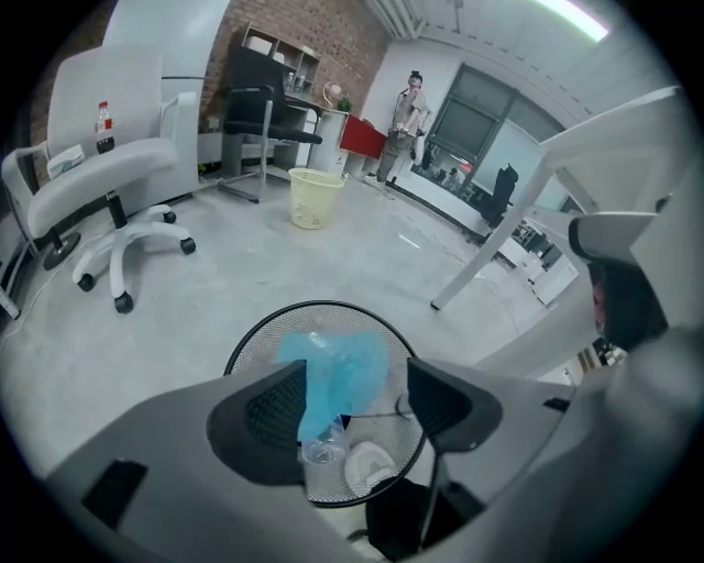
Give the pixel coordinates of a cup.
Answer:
[369, 467]

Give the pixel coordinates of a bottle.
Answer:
(322, 451)

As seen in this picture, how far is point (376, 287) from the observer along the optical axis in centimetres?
68.4

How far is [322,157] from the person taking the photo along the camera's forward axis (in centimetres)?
158.6

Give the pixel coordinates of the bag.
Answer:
(343, 370)

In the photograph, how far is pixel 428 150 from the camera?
2.182 m

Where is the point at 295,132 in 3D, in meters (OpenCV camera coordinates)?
(-0.317, -0.803, 0.691)

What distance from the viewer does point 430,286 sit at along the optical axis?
0.834 m

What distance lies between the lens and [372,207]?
4.654ft

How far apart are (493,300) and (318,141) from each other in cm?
167.1

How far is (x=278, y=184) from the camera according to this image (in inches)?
45.44

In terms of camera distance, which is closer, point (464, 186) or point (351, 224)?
point (351, 224)

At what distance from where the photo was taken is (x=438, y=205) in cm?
239.3

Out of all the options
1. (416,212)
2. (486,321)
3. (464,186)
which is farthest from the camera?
(464,186)

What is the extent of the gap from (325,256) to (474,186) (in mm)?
2901

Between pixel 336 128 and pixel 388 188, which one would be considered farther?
pixel 388 188

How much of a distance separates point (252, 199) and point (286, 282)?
66.9 cm

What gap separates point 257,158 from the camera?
1.326 metres

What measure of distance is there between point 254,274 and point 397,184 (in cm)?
275.9

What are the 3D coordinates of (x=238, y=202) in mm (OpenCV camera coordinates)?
(-670, -455, 796)
